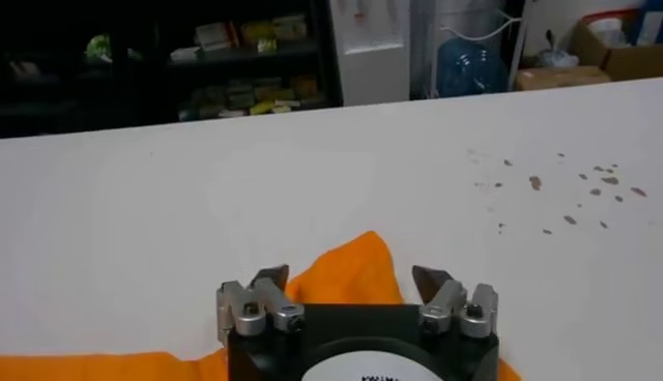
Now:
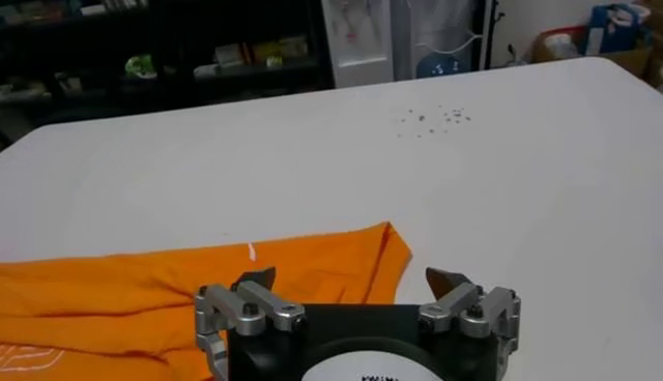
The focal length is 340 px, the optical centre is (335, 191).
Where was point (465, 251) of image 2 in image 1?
out of view
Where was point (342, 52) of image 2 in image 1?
[349, 36]
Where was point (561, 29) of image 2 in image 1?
[611, 12]
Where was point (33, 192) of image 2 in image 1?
out of view
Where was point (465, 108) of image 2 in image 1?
[622, 166]
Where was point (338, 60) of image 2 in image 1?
[343, 47]
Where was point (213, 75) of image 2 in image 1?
[195, 60]
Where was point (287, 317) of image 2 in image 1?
moved
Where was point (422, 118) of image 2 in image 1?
[538, 186]
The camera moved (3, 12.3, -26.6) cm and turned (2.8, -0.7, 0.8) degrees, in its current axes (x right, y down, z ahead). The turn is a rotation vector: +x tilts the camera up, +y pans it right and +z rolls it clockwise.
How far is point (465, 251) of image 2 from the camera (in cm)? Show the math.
Same point in image 1: out of view, so can't triangulate
Depth ≈ 33.7 cm
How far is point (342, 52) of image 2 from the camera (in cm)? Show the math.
Same point in image 1: (349, 36)
Lens distortion: small
Without the rotation = (349, 36) rotated by (-2.8, 0.7, -0.8) degrees = (351, 55)
Disparity in x = 351 - 342 = 9 px, too small to triangulate
Depth ≈ 163.4 cm
